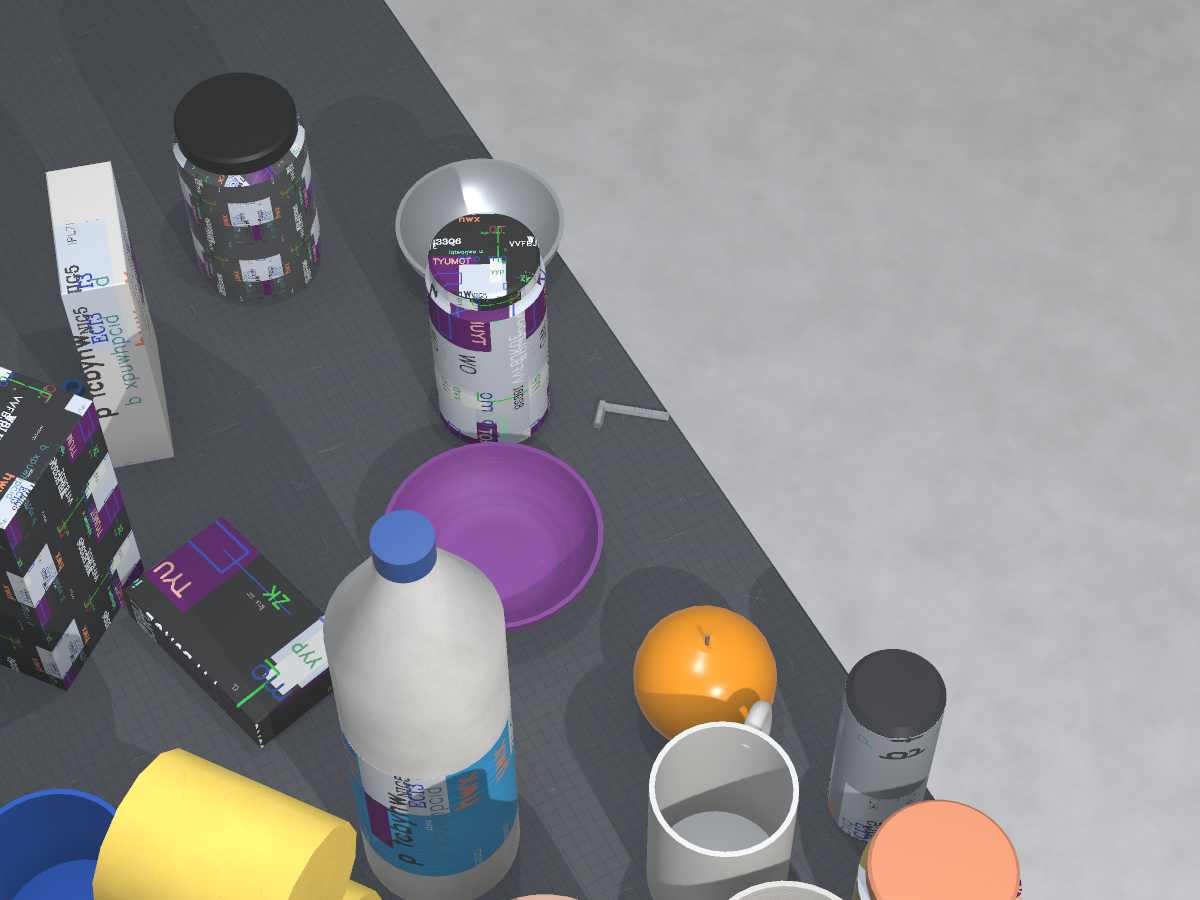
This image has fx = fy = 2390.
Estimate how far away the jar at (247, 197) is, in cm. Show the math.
True size ≈ 15.2 cm
Opposite edges: (227, 73), (265, 300)
Size in the image = √((265 − 227)² + (300 − 73)²) = 230 px
Depth = focal length × true size ÷ size in the image = 2390 × 15.2 ÷ 230 = 157.9 cm
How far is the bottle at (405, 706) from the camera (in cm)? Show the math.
True size ≈ 8.6 cm
Opposite edges: (338, 712), (510, 699)
Size in the image = √((510 − 338)² + (712 − 699)²) = 172 px
Depth = focal length × true size ÷ size in the image = 2390 × 8.6 ÷ 172 = 119.5 cm
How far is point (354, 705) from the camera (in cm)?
115.5
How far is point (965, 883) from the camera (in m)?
1.22
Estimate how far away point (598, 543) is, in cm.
141.6
